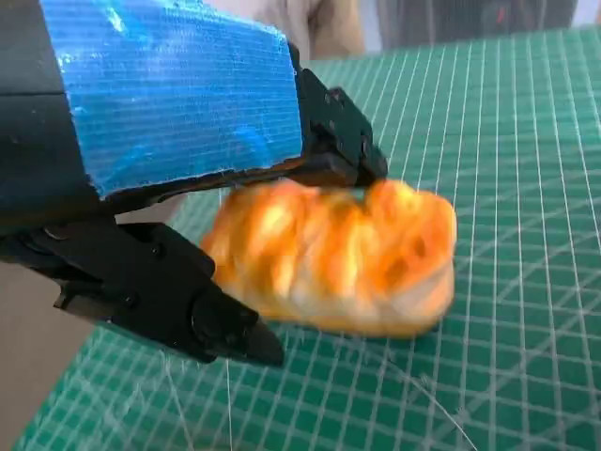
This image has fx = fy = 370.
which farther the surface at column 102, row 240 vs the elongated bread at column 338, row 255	The elongated bread at column 338, row 255
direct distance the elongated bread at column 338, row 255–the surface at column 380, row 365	48 mm
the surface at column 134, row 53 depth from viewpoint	57 mm
